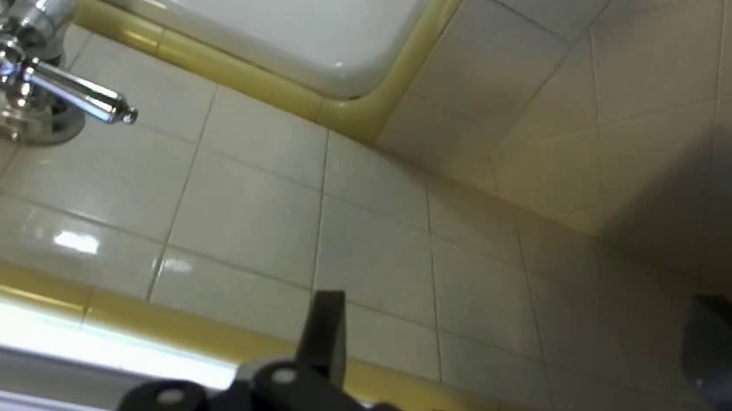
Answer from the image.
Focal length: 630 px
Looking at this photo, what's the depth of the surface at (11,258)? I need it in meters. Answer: 0.386m
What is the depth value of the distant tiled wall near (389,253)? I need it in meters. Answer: 0.541m
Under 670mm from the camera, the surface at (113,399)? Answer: yes
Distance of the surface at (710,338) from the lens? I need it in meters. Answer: 0.142m
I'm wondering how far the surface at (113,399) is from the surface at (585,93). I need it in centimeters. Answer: 46.5cm
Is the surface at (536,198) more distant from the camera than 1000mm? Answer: no
